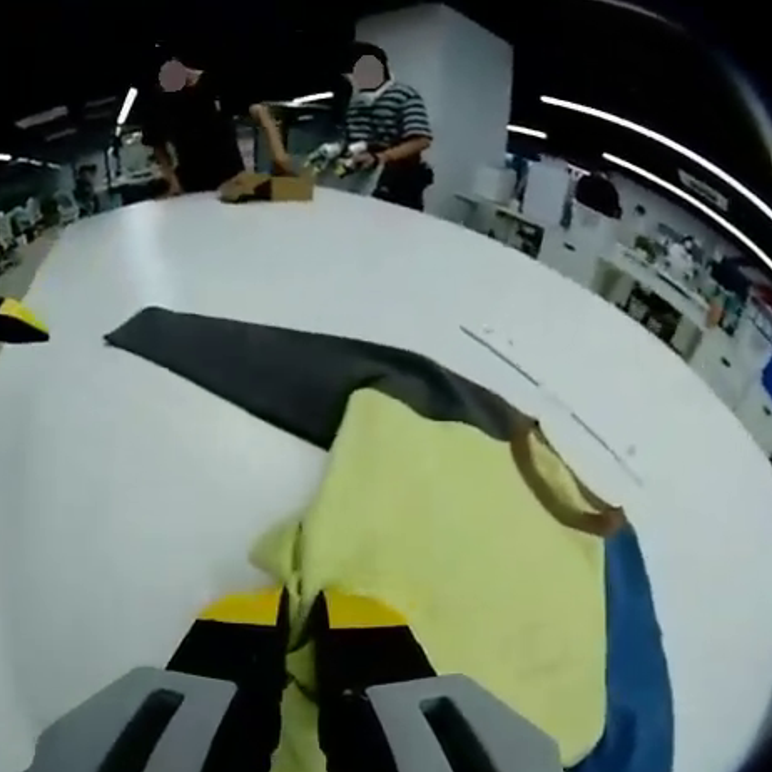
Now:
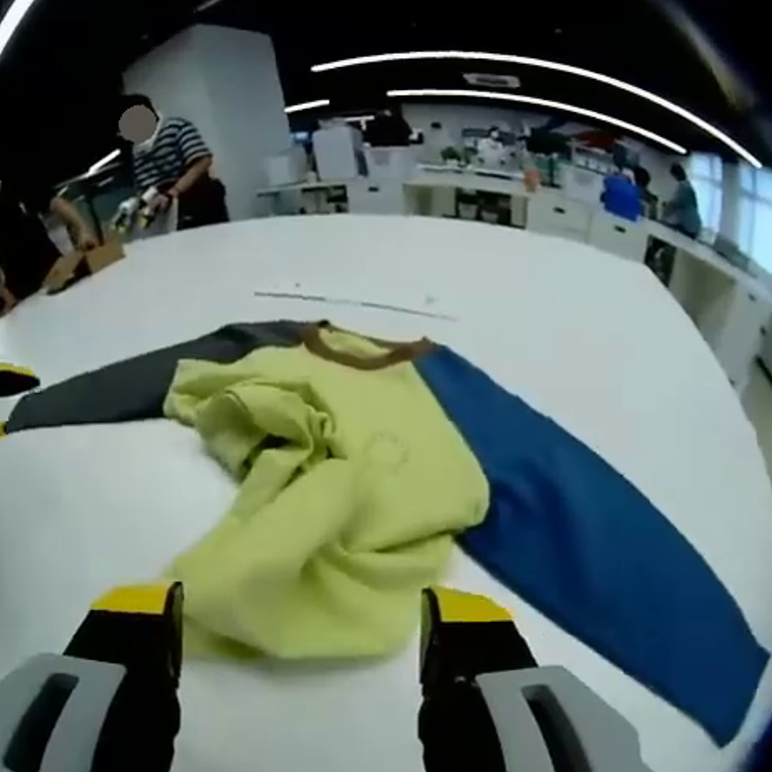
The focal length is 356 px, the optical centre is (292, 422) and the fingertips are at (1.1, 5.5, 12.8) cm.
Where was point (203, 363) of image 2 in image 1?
[395, 406]
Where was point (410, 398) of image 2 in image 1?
[585, 586]
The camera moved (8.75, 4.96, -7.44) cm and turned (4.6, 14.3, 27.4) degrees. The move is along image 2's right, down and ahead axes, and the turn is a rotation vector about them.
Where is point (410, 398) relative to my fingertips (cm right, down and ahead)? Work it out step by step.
Match in image 1: (585, 586)
Lens distortion: too large to triangulate
Estimated depth ~ 26.5 cm
Right of the camera ~ 9.1 cm
Down from the camera ~ -1.9 cm
From the fingertips = (right, down, depth) - fingertips = (9.1, -1.9, 26.5) - (1.1, 5.5, 12.8) = (8.0, -7.4, 13.7) cm
Between the fingers? no
